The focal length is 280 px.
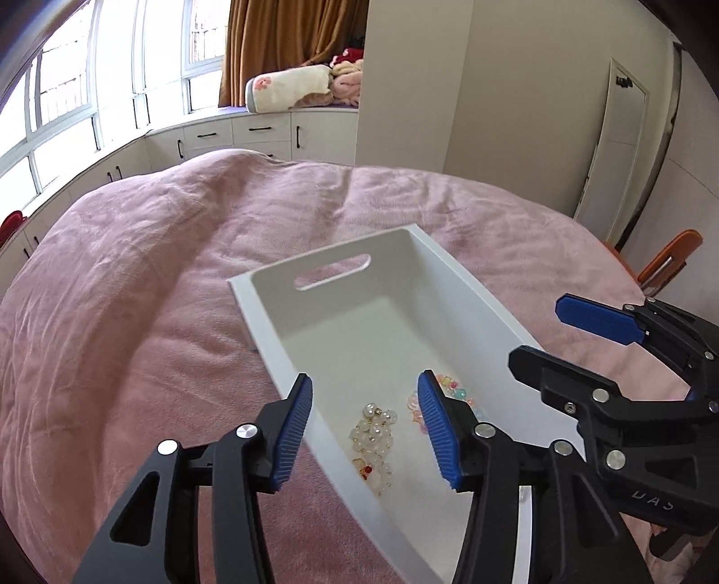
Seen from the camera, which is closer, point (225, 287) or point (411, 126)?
point (225, 287)

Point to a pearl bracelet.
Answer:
(375, 438)

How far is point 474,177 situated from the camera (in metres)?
1.077

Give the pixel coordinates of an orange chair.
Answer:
[670,261]

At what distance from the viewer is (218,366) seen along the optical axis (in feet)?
0.758

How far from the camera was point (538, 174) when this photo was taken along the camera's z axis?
40.70 inches

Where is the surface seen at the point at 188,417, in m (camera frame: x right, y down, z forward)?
(-0.150, 0.093, 0.192)

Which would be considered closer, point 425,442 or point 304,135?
point 425,442

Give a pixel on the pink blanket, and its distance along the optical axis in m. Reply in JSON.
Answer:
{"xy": [135, 292], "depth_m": 0.250}

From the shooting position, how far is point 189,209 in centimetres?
36.0

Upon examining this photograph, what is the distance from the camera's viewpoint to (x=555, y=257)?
0.425 meters

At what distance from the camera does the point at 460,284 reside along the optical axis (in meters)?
0.228

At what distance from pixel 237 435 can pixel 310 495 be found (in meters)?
0.156

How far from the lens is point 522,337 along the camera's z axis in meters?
0.190

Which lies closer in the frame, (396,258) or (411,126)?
(396,258)

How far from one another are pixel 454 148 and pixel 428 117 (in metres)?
0.182

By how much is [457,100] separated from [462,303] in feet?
3.456

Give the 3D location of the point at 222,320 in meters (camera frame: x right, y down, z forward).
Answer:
(-0.146, 0.011, 0.263)

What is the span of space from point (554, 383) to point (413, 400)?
17.7 centimetres

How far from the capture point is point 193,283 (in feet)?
0.956

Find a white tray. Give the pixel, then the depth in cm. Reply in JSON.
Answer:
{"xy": [472, 297], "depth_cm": 22.0}
